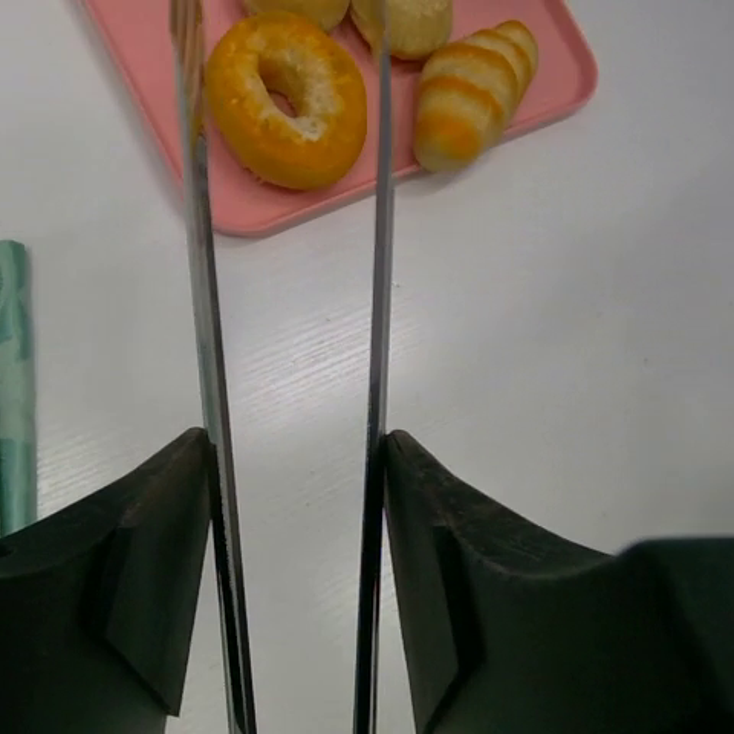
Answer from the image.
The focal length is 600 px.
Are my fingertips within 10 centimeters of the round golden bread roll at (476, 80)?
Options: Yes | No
No

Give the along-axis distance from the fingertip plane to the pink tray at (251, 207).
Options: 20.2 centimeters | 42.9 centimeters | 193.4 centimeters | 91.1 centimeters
20.2 centimeters

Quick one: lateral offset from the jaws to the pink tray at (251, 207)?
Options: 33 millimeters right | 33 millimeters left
33 millimeters left

